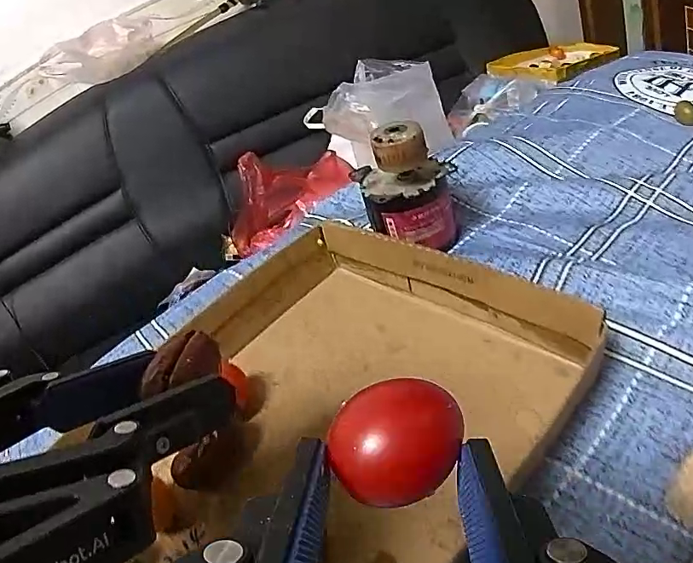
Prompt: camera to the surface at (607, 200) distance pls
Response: 338 mm

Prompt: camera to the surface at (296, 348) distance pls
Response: 316 mm

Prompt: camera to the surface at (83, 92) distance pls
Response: 1080 mm

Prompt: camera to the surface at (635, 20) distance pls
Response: 1178 mm

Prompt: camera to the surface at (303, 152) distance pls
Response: 1082 mm

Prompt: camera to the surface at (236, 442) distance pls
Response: 266 mm

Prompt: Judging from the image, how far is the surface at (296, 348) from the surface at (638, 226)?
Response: 236 mm

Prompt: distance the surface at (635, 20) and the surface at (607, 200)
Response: 1241 mm

